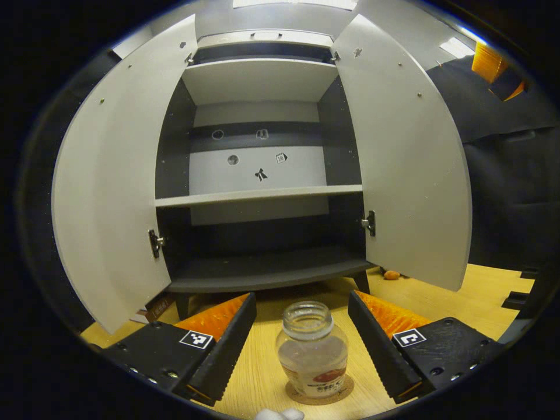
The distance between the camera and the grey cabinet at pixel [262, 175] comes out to 24.6 inches.
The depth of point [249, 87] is 19.8 inches.
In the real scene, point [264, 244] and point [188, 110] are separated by 22.8 inches, point to point.
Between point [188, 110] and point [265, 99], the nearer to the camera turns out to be point [188, 110].
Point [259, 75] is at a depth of 17.3 inches.
